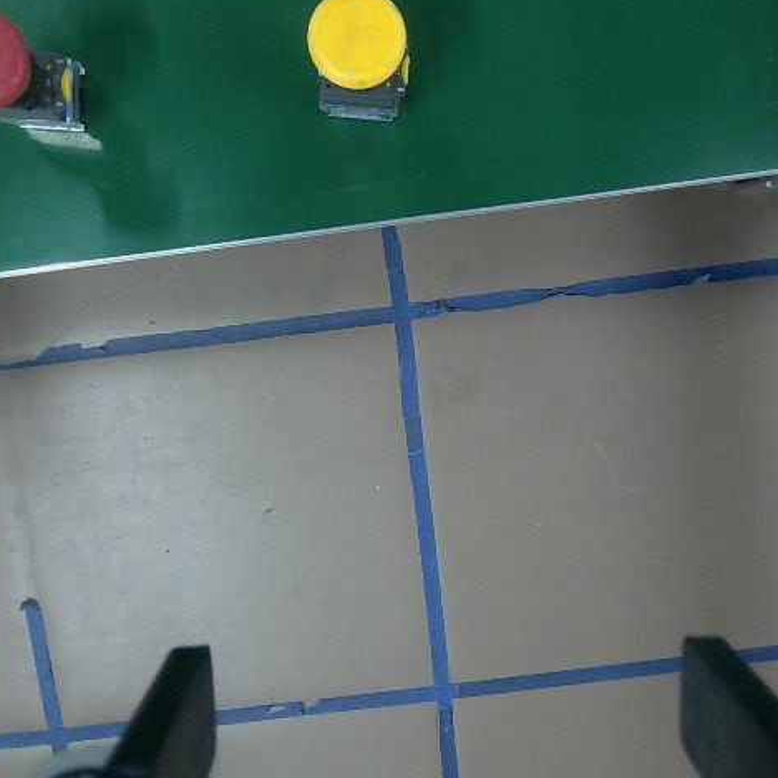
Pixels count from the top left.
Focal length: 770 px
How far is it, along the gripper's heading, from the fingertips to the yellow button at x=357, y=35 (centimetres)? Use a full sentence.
The forward distance from the fingertips along the tool axis to the yellow button at x=357, y=35 is 18.1 centimetres.
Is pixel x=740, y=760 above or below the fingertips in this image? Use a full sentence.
In the image, pixel x=740, y=760 is below the fingertips.
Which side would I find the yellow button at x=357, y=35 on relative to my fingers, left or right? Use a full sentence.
From the hand's current position, the yellow button at x=357, y=35 is to the left.
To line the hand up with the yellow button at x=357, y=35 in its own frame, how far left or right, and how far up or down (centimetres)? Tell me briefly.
Go 2.4 centimetres left and 18.2 centimetres up.
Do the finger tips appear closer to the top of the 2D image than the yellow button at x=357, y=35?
No.
